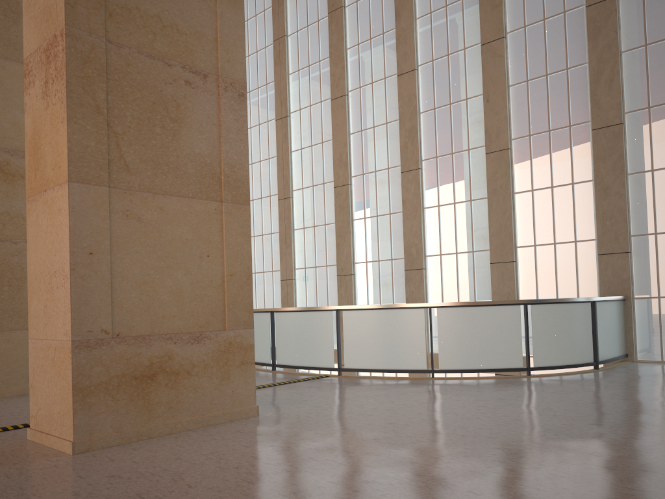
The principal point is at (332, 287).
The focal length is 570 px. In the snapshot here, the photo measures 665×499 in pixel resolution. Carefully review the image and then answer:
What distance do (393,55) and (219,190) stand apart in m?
14.2

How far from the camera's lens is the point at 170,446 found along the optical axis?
7.64 meters

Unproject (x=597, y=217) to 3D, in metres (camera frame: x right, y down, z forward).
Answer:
(7.37, -1.94, 16.00)

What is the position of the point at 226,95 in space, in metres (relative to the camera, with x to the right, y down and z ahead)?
(-1.73, -3.14, 9.44)

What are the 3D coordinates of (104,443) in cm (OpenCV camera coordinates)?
(-303, 207, 763)

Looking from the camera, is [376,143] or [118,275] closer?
[118,275]

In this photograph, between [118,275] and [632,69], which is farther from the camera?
[632,69]

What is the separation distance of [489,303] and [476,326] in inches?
24.2

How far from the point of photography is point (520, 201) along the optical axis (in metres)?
17.7

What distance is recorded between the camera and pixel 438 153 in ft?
64.5

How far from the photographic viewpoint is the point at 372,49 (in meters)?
21.6

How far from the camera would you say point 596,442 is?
23.2 feet

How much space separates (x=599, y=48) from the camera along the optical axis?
15969 millimetres

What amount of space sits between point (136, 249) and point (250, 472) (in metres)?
3.69

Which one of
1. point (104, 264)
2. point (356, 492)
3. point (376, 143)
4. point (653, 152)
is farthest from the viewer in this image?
point (376, 143)

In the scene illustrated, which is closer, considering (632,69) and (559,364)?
(559,364)

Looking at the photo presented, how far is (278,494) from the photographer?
551 cm

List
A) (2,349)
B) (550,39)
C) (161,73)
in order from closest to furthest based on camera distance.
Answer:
1. (161,73)
2. (2,349)
3. (550,39)

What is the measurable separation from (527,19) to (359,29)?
692 centimetres

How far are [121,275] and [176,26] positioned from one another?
3978mm

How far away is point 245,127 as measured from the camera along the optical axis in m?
9.69

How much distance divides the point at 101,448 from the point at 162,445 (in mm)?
787

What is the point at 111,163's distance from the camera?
7950mm
